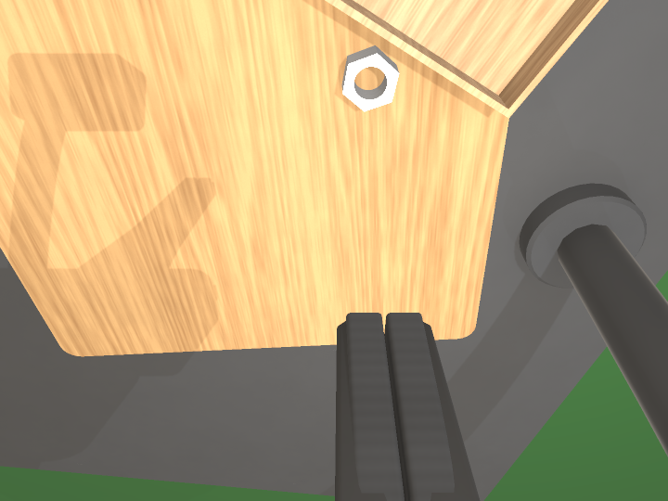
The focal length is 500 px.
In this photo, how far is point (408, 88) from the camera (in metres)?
0.326

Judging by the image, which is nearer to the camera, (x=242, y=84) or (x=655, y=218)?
(x=242, y=84)

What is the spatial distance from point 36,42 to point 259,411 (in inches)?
15.92

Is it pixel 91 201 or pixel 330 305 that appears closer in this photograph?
pixel 91 201

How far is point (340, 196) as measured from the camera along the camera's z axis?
1.237 ft

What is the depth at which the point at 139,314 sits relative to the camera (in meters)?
0.454

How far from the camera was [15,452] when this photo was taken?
1.962 ft

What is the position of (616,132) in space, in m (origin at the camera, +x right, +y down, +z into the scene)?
(0.198, -0.083, 0.347)

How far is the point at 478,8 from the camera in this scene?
0.294m

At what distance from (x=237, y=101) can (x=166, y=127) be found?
54 mm

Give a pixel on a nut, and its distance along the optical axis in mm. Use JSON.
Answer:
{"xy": [378, 93], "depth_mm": 318}

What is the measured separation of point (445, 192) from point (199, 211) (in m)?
0.190

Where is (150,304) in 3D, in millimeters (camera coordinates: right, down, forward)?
(-165, 49, 446)

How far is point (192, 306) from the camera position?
44.8cm

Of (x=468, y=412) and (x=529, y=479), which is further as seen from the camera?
(x=529, y=479)

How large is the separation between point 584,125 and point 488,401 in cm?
31.8

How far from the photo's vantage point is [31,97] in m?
0.329

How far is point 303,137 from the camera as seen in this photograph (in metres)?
0.347
